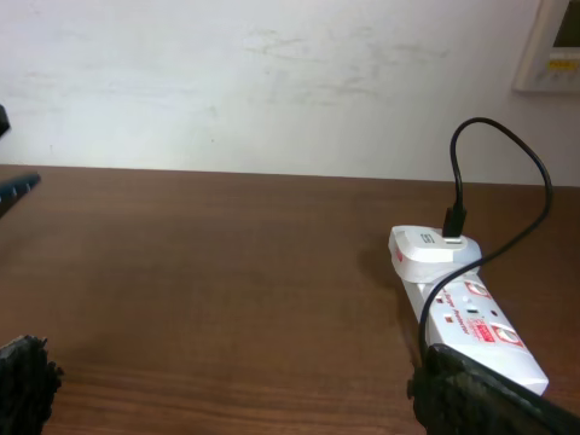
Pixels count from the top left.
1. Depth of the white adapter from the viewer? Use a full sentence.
In this image, the depth of the white adapter is roughly 306 mm.
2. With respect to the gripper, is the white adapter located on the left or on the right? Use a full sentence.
The lateral correction needed for the white adapter is to the right.
